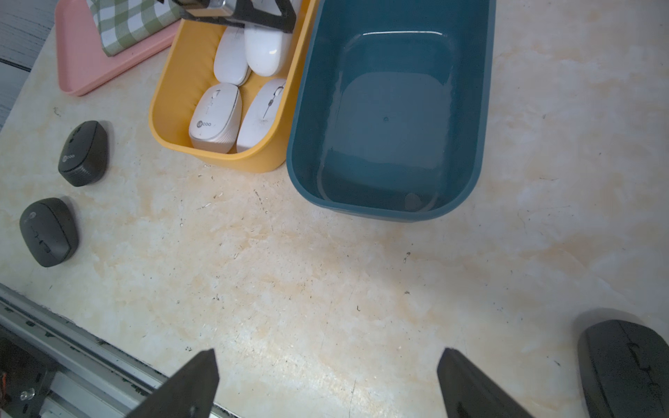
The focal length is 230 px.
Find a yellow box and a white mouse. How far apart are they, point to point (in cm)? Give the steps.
Yellow box: at (186, 77), depth: about 28.2 cm
White mouse: at (217, 116), depth: about 27.7 cm
Offset in the image plane: about 6.0 cm
Depth offset = 28.2 - 27.7 = 0.5 cm
Distance = sqrt(offset in the image plane^2 + depth offset^2) = sqrt(6.0^2 + 0.5^2) = 6.0 cm
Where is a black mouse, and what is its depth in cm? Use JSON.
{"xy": [54, 227], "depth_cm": 30.7}
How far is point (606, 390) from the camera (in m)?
0.176
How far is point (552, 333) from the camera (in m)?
0.205
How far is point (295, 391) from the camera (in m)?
0.238
